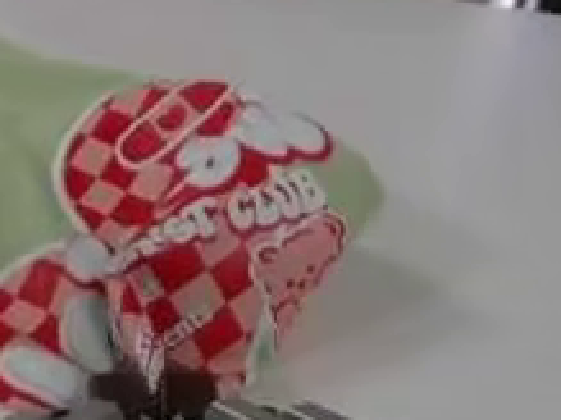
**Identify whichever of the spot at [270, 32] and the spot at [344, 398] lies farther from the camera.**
It would be the spot at [270, 32].

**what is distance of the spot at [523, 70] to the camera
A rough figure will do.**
About 476 mm.

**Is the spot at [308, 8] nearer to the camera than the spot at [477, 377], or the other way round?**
Should be the spot at [477, 377].

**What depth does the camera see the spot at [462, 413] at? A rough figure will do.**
It's roughly 275 mm from the lens.

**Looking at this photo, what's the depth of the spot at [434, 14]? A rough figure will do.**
I'd say 539 mm.

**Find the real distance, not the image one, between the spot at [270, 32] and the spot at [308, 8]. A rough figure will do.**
Estimated: 43 mm.

